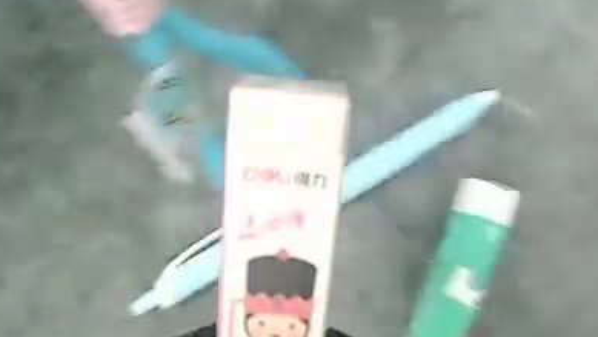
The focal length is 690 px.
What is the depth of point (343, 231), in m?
0.244
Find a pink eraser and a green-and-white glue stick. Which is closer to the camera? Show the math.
Pink eraser: at (286, 125), depth ~ 10.3 cm
Green-and-white glue stick: at (485, 205), depth ~ 23.5 cm
Comparison: 10.3 < 23.5
Answer: pink eraser
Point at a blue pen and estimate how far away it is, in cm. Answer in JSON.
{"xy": [194, 270], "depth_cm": 23.7}
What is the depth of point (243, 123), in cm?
10.3
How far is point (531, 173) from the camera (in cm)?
25.1
